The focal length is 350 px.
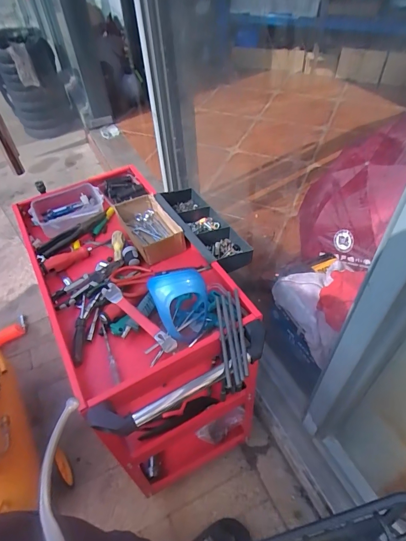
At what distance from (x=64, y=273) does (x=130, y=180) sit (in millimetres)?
347

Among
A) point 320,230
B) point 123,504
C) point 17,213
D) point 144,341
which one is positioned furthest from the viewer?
point 320,230

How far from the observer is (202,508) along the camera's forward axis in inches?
40.69

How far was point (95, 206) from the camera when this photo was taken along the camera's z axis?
94.1cm

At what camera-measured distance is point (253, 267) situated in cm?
153.0

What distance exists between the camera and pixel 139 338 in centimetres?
66.3

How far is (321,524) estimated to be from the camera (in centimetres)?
41.9

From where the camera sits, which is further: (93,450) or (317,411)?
(93,450)

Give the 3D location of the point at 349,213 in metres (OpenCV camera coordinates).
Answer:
(0.517, -0.201, 1.240)

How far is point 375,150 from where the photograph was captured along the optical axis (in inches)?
46.37

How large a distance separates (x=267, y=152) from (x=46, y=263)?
1770mm

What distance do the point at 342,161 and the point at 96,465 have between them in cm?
131.8

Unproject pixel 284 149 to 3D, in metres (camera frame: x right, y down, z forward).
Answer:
(0.493, -0.727, 2.116)

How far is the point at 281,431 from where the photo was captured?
1027 millimetres

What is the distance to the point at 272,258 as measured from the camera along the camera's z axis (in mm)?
1536

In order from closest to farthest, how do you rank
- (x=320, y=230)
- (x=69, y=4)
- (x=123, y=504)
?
(x=123, y=504), (x=320, y=230), (x=69, y=4)

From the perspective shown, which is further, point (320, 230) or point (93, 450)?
point (320, 230)

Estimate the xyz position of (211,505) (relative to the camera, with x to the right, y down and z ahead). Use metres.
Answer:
(0.026, 0.696, 1.036)

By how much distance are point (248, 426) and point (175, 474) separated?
250mm

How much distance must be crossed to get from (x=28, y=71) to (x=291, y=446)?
7.847 feet

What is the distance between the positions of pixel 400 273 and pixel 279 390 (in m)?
0.678

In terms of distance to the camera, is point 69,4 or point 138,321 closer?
point 138,321

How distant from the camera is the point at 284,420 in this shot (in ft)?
3.348
